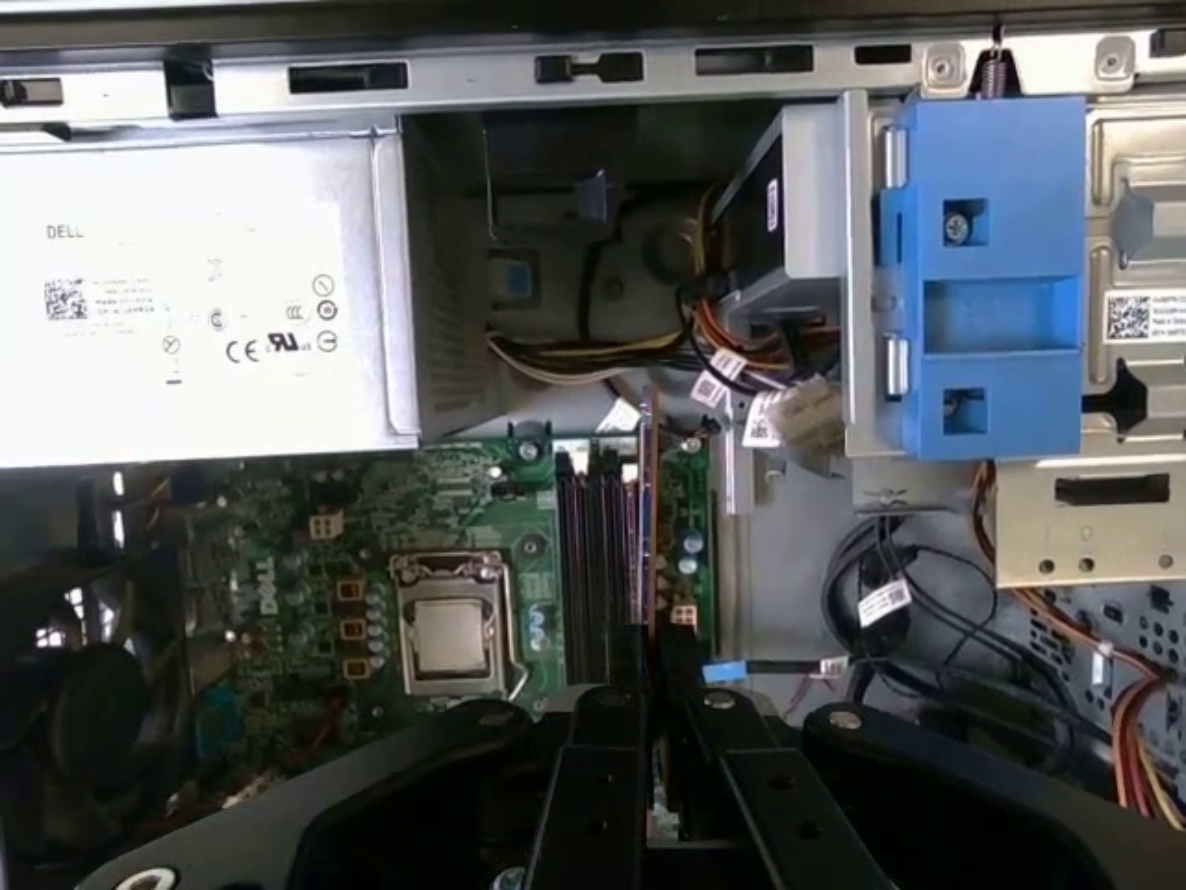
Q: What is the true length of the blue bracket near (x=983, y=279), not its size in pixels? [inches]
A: Maybe 3.2 in.
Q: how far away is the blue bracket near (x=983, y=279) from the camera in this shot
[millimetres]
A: The camera is 168 mm from the blue bracket near (x=983, y=279).
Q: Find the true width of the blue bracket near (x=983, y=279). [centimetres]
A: Close to 4.6 cm.
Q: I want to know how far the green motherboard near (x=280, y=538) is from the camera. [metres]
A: I'd say 0.331 m.
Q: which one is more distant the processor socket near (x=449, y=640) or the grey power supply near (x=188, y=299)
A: Farther: the processor socket
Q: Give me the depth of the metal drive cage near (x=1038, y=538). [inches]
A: The metal drive cage near (x=1038, y=538) sits about 7.2 in away.
